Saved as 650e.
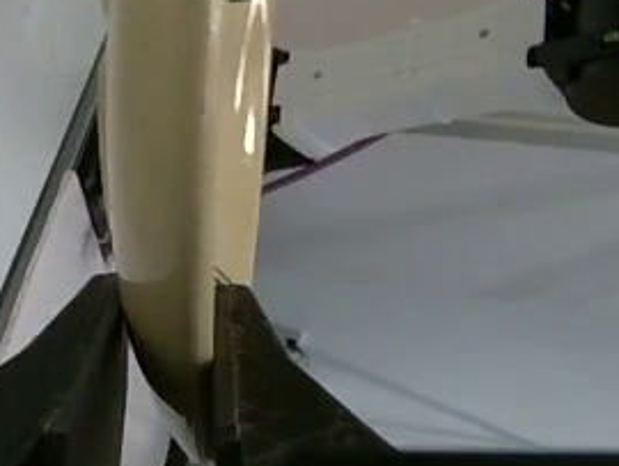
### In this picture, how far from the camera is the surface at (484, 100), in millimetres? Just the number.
557

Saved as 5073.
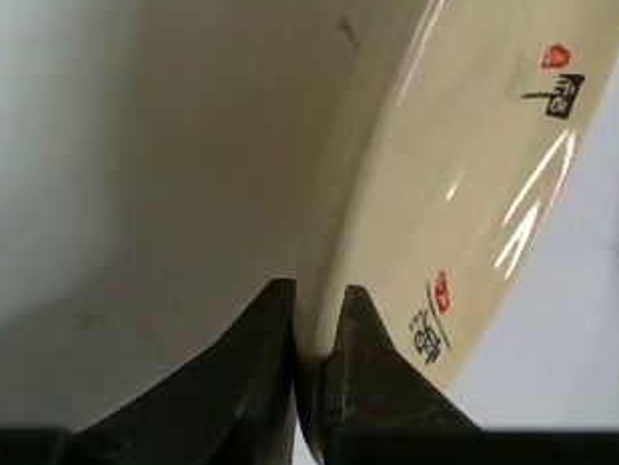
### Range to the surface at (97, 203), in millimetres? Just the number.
134

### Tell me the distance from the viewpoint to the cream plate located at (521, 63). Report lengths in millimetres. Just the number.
199

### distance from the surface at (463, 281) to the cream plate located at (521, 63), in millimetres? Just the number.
59

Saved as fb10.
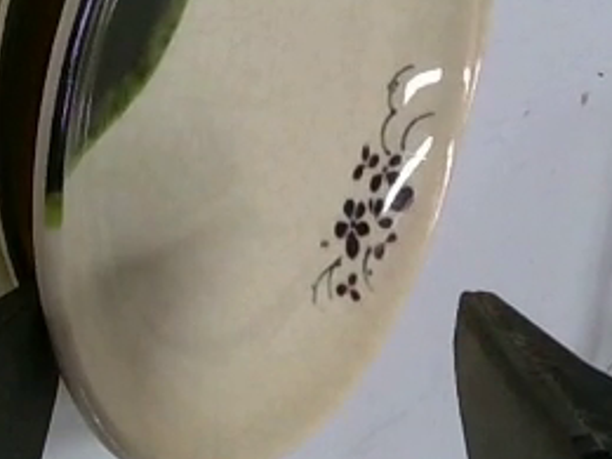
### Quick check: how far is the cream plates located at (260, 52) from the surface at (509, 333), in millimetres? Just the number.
88

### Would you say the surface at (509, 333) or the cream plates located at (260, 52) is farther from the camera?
cream plates located at (260, 52)

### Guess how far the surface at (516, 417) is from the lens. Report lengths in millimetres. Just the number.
108

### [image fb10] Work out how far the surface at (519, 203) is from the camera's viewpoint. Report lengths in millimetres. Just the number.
364

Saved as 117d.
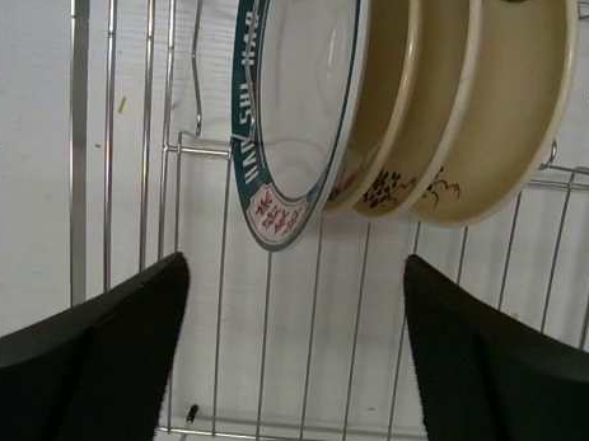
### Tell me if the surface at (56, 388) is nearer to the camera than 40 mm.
no

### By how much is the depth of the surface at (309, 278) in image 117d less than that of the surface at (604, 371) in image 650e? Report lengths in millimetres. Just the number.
1453

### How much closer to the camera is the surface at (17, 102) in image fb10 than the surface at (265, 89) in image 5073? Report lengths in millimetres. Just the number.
29

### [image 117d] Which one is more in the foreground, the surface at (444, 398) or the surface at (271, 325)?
surface at (444, 398)

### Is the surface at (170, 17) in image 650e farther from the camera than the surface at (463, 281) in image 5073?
no

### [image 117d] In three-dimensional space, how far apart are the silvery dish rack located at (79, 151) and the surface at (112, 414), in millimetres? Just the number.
279

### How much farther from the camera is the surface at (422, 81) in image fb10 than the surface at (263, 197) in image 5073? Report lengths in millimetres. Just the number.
58

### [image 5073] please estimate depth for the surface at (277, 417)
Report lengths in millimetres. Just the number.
106

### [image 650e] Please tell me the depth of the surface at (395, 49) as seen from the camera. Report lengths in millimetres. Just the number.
579

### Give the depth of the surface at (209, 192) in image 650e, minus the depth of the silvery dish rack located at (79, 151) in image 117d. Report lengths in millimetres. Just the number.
-224

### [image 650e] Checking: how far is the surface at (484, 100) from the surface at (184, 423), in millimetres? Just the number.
459

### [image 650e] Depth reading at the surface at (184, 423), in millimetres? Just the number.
128

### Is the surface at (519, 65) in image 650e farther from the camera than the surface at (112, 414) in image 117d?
yes

